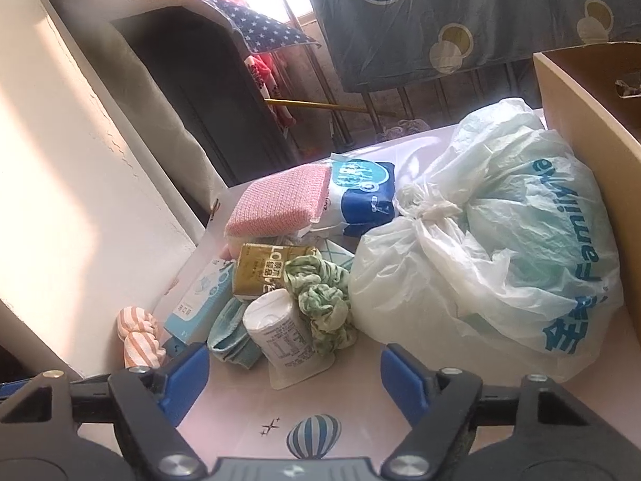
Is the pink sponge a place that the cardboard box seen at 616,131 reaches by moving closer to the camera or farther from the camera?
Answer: farther
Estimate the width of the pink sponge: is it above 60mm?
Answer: yes
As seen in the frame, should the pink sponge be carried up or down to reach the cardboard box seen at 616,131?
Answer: up
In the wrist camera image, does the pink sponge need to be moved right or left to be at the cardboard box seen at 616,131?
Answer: right
